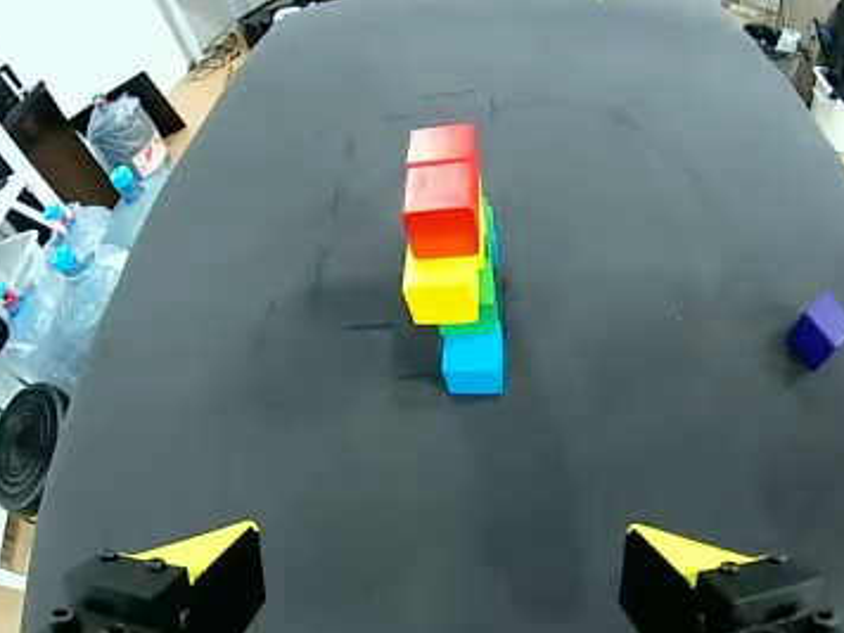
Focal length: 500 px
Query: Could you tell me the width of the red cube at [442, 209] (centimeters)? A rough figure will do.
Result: 3 centimeters
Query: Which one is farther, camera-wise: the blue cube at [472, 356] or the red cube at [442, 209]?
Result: the blue cube
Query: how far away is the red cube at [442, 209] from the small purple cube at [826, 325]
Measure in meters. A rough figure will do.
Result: 0.23 meters
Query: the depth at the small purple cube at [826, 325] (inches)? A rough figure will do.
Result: 9 inches
